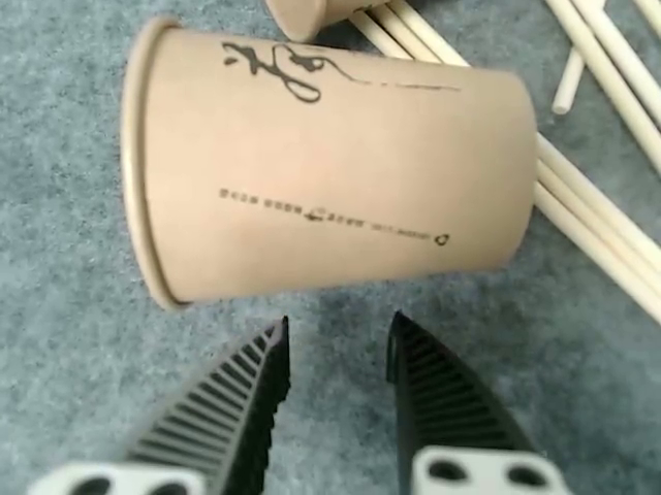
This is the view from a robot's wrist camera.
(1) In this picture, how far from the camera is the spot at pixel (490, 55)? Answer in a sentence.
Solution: Relative to the camera, the spot at pixel (490, 55) sits at a depth of 6.3 in.
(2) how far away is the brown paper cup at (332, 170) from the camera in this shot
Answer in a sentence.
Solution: The depth of the brown paper cup at (332, 170) is 3.6 in.
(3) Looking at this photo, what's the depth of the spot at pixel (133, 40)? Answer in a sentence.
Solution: The spot at pixel (133, 40) has a depth from the camera of 6.9 in.
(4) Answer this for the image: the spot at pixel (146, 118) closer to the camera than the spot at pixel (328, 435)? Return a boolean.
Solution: true
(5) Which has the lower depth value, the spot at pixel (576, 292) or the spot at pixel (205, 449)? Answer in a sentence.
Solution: Checking the spot at pixel (576, 292) against the spot at pixel (205, 449), the one with less depth is the spot at pixel (205, 449).
